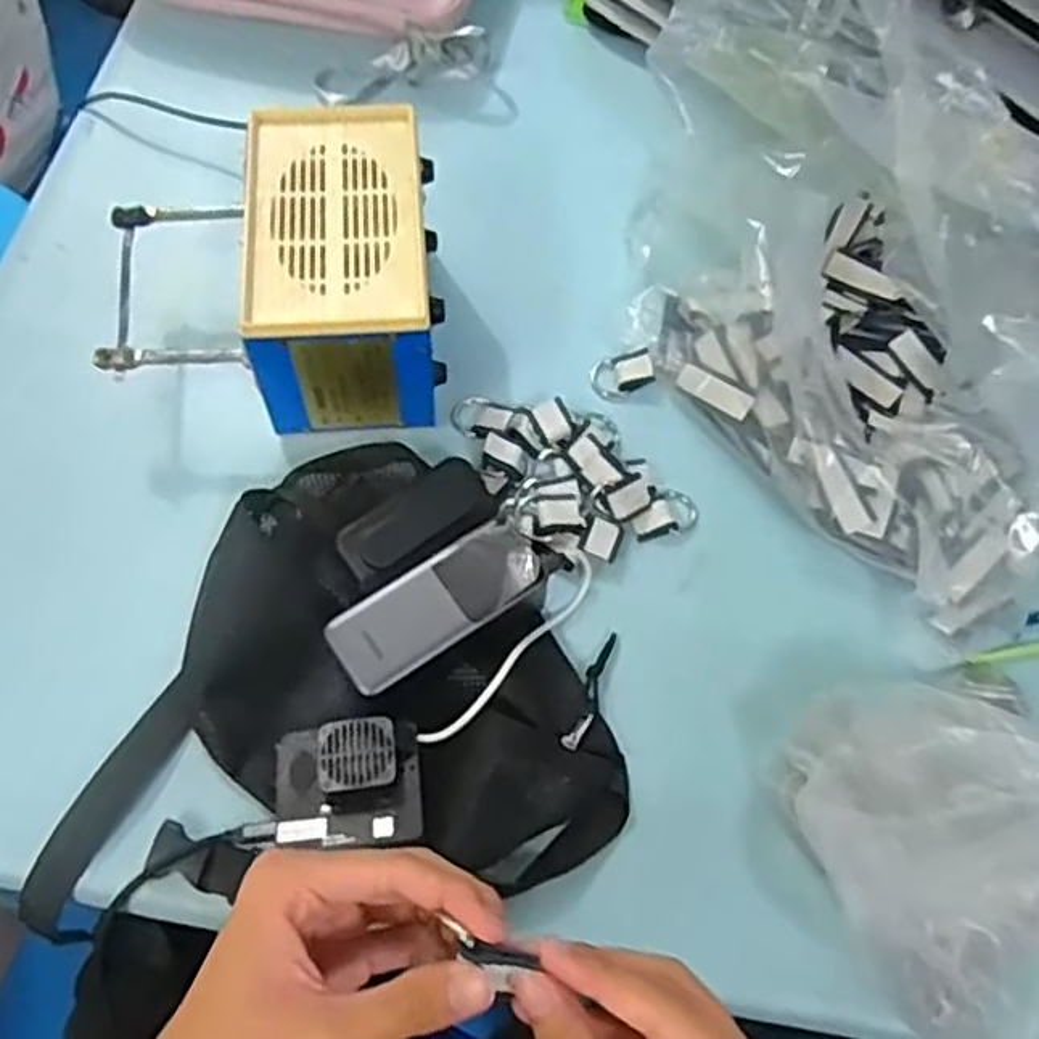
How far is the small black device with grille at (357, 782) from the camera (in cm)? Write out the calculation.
Opposite edges: (275, 781), (421, 781)
Actual size ~ 7.9 cm
Size in the image = 421 - 275 = 146 px
Focal length ~ 910 px
Depth = focal length * actual size / size in the image = 910 * 7.9 / 146 = 49.2 cm
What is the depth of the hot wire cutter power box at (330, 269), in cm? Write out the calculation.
Opposite edges: (334, 107), (346, 429)
Actual size ~ 21.6 cm
Size in the image = sqrt((346 - 334)**2 + (429 - 107)**2) = 322 px
Depth = focal length * actual size / size in the image = 910 * 21.6 / 322 = 61.0 cm
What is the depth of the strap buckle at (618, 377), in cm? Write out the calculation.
Opposite edges: (591, 385), (654, 366)
Actual size ~ 4.8 cm
Size in the image = sqrt((654 - 591)**2 + (385 - 366)**2) = 66 px
Depth = focal length * actual size / size in the image = 910 * 4.8 / 66 = 66.2 cm
